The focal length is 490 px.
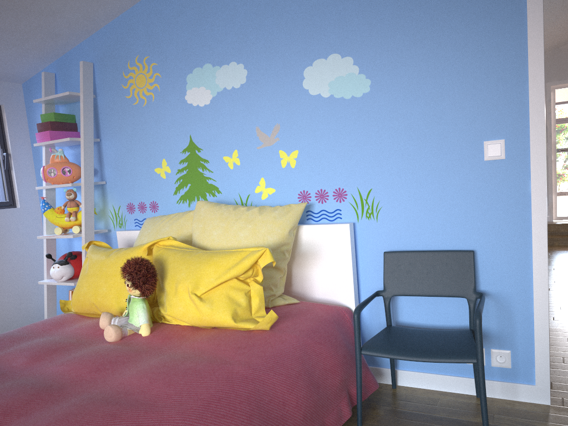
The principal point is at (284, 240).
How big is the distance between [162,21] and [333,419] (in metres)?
2.27

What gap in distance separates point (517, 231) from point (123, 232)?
219 centimetres

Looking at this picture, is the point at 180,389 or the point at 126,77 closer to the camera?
the point at 180,389

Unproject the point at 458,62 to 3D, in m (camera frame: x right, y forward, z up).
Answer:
(0.73, 2.06, 0.74)

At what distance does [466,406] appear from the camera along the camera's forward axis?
2131mm

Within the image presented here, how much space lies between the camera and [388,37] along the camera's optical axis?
2177 millimetres

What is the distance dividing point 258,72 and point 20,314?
232 centimetres

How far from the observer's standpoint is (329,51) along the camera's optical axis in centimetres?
231

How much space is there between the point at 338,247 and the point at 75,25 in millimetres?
2015

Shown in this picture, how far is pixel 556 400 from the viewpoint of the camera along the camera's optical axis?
83.3 inches

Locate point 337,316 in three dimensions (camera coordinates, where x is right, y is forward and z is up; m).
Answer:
(0.24, 2.24, -0.35)

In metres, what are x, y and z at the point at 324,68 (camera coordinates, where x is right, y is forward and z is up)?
(0.19, 2.34, 0.82)

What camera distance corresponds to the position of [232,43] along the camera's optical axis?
8.39ft

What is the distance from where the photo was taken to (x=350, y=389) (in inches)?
80.9

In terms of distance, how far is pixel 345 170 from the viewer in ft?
7.76

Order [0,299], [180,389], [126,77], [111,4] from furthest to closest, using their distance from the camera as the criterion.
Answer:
1. [0,299]
2. [126,77]
3. [111,4]
4. [180,389]

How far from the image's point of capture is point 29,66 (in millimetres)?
3186

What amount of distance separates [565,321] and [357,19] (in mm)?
3046

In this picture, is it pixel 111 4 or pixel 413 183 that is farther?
pixel 111 4

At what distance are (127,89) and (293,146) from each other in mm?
1178

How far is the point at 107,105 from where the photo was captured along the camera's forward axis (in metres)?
3.04

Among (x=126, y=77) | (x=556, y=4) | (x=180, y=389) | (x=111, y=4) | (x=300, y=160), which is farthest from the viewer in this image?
(x=556, y=4)

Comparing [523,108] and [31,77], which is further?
[31,77]
